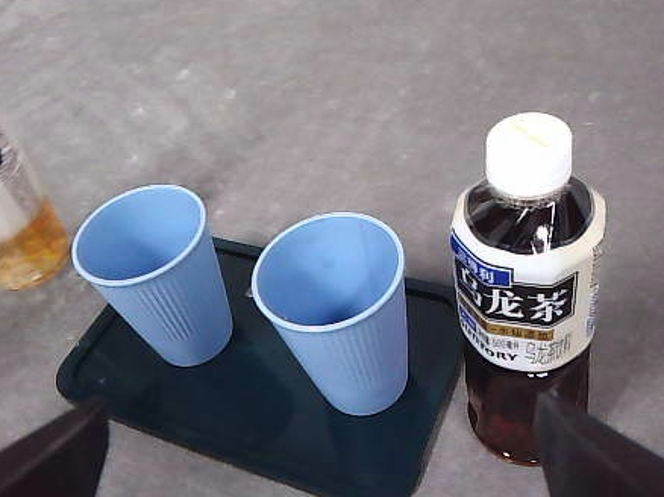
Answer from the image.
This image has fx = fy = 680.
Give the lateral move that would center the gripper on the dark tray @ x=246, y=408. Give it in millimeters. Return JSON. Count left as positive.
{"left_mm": 48}

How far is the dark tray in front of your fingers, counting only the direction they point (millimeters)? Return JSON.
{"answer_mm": 265}

